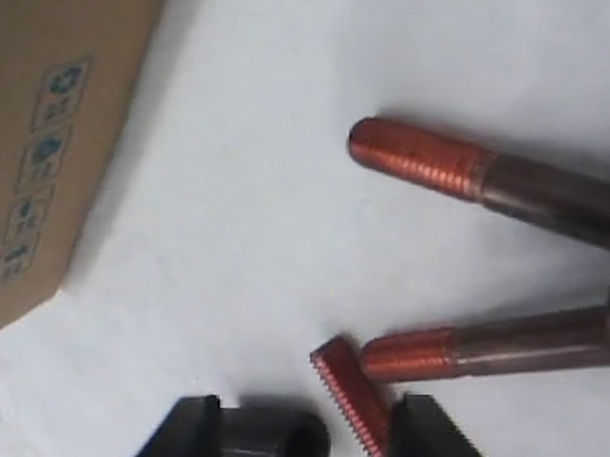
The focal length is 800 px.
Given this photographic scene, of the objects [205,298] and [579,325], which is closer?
[579,325]

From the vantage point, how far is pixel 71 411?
31.4cm

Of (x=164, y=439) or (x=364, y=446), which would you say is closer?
(x=164, y=439)

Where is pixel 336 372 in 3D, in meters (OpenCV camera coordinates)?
(0.007, 0.033, 0.187)

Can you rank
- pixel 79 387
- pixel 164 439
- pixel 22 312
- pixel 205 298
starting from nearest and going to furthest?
pixel 164 439, pixel 205 298, pixel 22 312, pixel 79 387

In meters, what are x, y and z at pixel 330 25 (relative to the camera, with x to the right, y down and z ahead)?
(0.005, -0.039, 0.154)

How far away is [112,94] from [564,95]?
10.8 centimetres

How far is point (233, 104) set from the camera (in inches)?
7.14

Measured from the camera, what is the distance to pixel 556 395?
15.5cm

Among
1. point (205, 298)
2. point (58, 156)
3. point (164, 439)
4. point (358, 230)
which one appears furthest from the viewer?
point (205, 298)

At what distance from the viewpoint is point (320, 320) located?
19.3 centimetres

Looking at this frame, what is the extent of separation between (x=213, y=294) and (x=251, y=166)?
4.7 centimetres

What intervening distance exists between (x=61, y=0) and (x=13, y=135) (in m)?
0.036

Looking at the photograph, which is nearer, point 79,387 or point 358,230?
point 358,230

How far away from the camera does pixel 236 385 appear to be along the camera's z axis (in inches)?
9.01

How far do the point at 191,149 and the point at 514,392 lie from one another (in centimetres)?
9.4

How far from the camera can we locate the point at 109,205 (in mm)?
234

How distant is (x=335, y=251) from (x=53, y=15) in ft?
0.250

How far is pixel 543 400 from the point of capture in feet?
0.518

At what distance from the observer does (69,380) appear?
304 millimetres

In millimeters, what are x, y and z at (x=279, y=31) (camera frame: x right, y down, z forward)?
(-5, -40, 163)

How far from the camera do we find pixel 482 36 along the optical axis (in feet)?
0.439

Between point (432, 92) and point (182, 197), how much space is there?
0.282 ft
